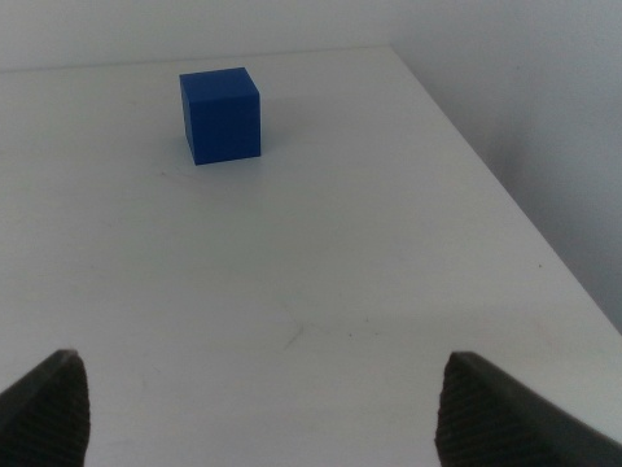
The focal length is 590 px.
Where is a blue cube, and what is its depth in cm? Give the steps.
Position in the image: (222, 97)
Edges: (217, 70), (227, 160)
Apparent span = √((227 − 217)² + (160 − 70)²) = 91 px
Physical span ≈ 7.0 cm
Distance from the camera = focal length × physical span / apparent span = 590 × 7.0 / 91 = 45.4 cm
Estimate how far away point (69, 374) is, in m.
0.105
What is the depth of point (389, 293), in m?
0.324
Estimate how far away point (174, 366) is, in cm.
29.1
